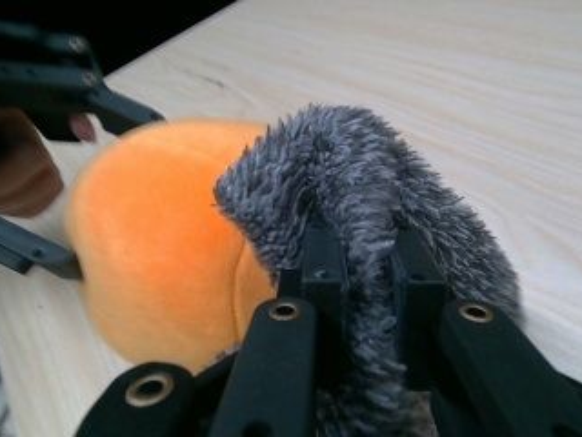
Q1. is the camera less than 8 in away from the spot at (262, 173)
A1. yes

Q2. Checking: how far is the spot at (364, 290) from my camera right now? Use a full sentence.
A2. Along the camera's viewing axis, the spot at (364, 290) is 3.3 in out.

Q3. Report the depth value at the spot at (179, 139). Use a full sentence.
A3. The range from the camera to the spot at (179, 139) is 6.2 in.

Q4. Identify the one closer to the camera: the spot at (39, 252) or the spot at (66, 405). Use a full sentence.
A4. Of the spot at (39, 252) and the spot at (66, 405), the lower depth value goes to the spot at (39, 252).

